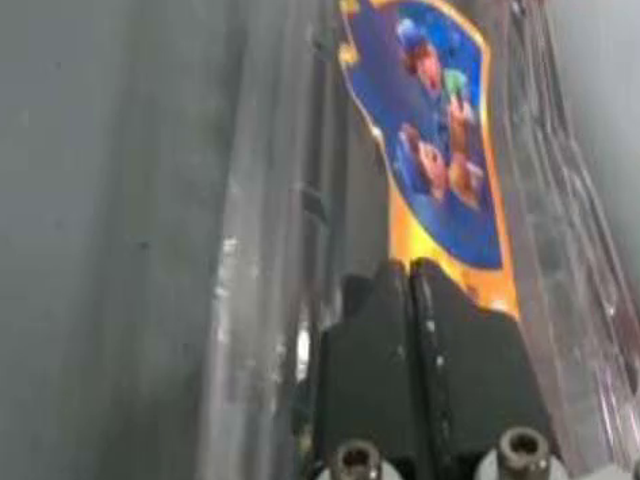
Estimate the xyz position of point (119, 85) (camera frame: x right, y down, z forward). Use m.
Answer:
(-0.039, -0.023, 0.133)

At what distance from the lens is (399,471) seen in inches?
3.87

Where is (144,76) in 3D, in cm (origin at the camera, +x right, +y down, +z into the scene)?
(-3.6, -2.6, 13.9)

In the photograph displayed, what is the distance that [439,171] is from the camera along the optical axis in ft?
0.550

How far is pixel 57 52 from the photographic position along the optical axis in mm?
125

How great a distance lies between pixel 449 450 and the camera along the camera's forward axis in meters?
0.098

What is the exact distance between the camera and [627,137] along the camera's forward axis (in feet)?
0.968

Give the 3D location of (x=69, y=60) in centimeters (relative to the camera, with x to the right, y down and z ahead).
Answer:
(-4.7, -2.5, 12.6)

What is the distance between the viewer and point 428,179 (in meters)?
0.164

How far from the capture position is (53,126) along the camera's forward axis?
0.118 metres

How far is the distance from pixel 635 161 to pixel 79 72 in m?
0.249

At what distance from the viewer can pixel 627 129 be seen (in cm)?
29.6

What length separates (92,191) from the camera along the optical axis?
0.120 meters
